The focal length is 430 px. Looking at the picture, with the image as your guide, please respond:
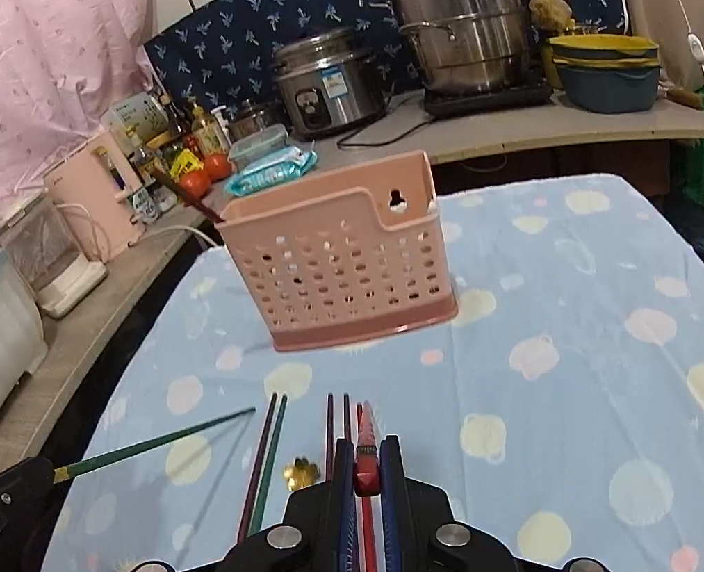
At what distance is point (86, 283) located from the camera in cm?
68.2

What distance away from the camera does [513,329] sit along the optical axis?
0.350 meters

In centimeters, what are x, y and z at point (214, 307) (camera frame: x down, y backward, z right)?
(2.5, -53.8, -17.8)

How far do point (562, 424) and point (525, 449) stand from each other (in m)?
0.033

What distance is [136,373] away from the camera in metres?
0.479

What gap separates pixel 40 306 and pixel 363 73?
0.879 meters

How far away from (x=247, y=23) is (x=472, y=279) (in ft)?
3.762

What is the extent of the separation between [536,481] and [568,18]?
101.1 cm

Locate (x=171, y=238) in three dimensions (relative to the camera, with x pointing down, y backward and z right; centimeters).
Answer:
(-9.2, -72.8, -32.4)

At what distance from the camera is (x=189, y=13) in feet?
3.614

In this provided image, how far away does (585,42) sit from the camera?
2.409 feet

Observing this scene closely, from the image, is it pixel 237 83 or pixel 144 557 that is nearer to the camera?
pixel 144 557

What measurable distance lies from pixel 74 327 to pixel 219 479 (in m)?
0.445

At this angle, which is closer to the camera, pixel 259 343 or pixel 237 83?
pixel 259 343

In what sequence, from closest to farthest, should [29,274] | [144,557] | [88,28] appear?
[144,557] < [29,274] < [88,28]

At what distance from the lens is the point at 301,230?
1.136ft

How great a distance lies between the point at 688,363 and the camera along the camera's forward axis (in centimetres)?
25.6

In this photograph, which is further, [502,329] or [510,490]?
[502,329]

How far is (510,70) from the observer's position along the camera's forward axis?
79.8cm

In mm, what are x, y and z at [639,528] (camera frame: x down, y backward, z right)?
(137, -182, 171)

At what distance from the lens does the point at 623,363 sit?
0.918 feet

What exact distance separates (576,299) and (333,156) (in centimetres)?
63.5

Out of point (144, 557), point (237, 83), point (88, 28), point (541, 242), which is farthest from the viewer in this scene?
point (237, 83)
